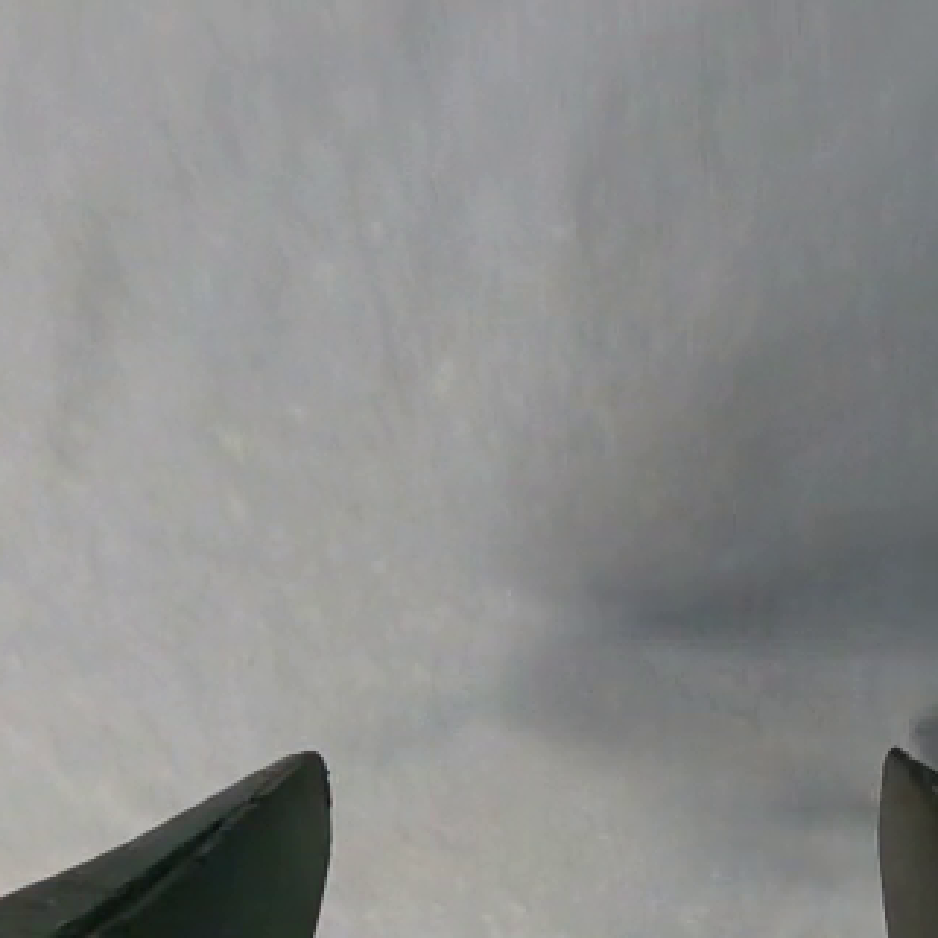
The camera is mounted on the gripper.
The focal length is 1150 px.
Input: How much space is there between your fingertips and the cloth at 594,393? A rough figure will do.
Output: About 50 mm from the cloth at 594,393.
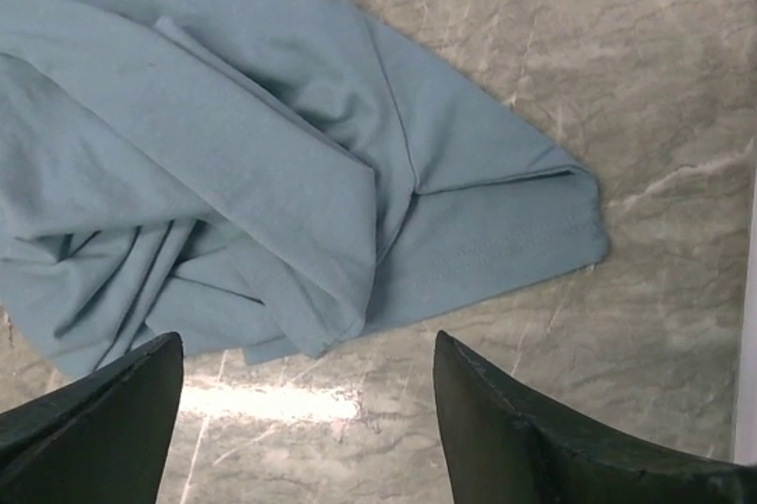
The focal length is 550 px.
Input: How much space is there between your fingertips and the cloth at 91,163? A rough figure will do.
Output: About 211 mm from the cloth.
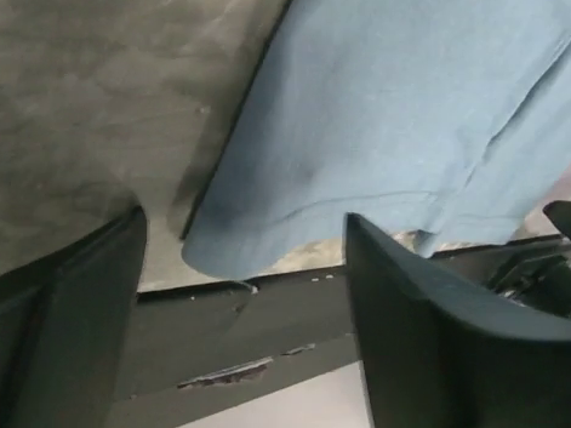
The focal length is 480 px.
Input: How much space is there between your fingertips and the cloth at 461,39? A rough figure will do.
Output: About 100 mm from the cloth at 461,39.
